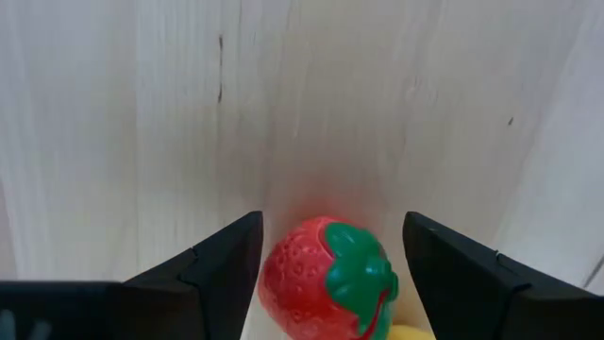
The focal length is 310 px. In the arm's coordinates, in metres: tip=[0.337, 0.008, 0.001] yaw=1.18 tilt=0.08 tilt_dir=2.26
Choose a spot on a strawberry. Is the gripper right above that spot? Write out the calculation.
Strawberry: at (327, 284)
Going straight down, the gripper lands at: (333, 226)
Error right in the picture: about -0.004 m
Error up in the picture: about -0.008 m
Picture right, in the arm's axes = (cos(yaw), sin(yaw)) = (cos(1.18), sin(1.18)) = (0.381, 0.925)
Picture up, in the arm's axes = (-sin(yaw), cos(yaw)) = (-0.925, 0.381)
Move = error right * picture right + error up * picture up = -0.004 * (0.381, 0.925) + (-0.008) * (-0.925, 0.381) = (0.006, -0.007) m
New position = tip + move = (0.337, 0.008) + (0.006, -0.007) = (0.343, 0.001) m
Length of the move = sqrt(0.006^2 + (-0.007)^2) = 0.009 m
Lined up (within 0.02 m)? 0.009 < 0.02, so yes
